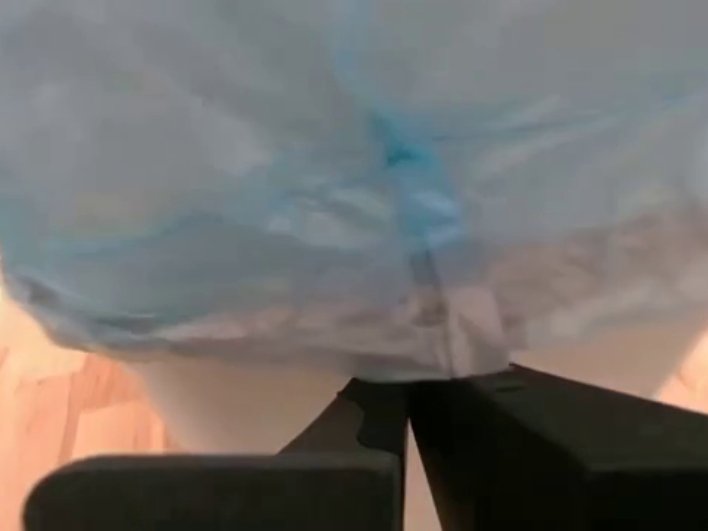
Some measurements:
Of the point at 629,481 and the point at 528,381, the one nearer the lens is the point at 629,481.
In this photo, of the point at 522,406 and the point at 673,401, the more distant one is the point at 673,401.
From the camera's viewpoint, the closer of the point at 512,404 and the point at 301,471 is the point at 301,471.
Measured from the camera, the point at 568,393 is 6.5 cm away.
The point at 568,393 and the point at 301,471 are 4.4 cm apart.
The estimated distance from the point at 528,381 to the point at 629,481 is 3.9 cm.
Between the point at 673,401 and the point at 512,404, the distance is 27.5 cm.
